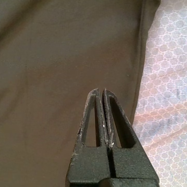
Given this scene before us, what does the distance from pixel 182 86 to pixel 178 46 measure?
39 millimetres

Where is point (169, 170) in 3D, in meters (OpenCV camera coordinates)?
(0.088, 0.090, 0.195)

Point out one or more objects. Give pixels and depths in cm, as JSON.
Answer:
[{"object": "garment", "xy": [24, 78], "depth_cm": 17.0}]

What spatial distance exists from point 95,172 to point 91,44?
122 millimetres

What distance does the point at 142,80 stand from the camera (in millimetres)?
169

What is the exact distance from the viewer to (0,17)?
155 millimetres

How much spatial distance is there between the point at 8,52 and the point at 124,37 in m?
0.117

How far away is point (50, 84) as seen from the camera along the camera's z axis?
17.1cm

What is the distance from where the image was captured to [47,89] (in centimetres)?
17.2

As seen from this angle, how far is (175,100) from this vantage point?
17.1 cm

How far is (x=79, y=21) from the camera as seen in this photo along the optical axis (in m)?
0.156

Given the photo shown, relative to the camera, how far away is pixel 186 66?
0.161m

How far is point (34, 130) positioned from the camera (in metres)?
0.187

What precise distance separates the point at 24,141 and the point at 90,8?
15.9 centimetres

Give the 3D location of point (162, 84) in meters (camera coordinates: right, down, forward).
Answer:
(0.068, -0.009, 0.168)
